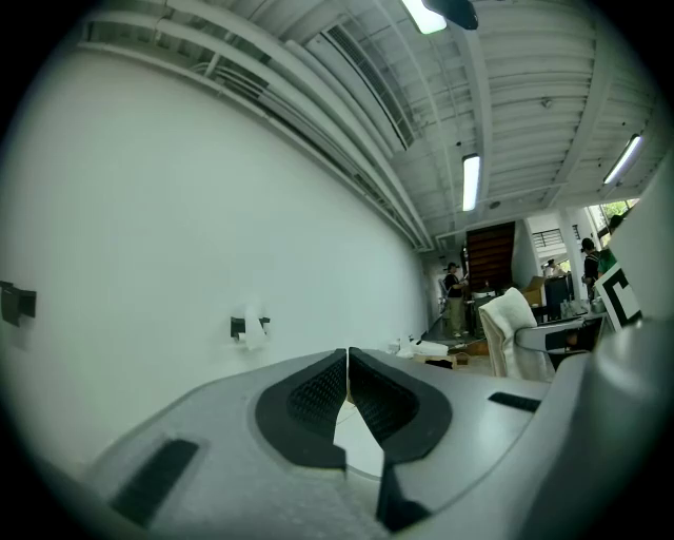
Query: Taking 3 metres as the threshold, is the surface at (439, 262) beyond it from the camera? (Y/N)
Result: Y
Query: Taking 5.2 metres as the threshold, is the surface at (387, 271) beyond it from the camera? (Y/N)
Result: N
Query: Taking 2 metres as the threshold, is the surface at (445, 245) beyond it from the camera? (Y/N)
Result: Y
Query: Taking 3 metres as the threshold, is the surface at (384, 204) beyond it from the camera? (Y/N)
Result: N
Query: Taking 2.2 metres as the threshold, is the surface at (404, 130) beyond it from the camera? (Y/N)
Result: N
Query: Taking 2 metres as the threshold, is the surface at (303, 257) beyond it from the camera? (Y/N)
Result: N
Query: I need the actual distance from the surface at (384, 204) to the surface at (404, 130), not the on-screen one.
Result: 1.15 metres
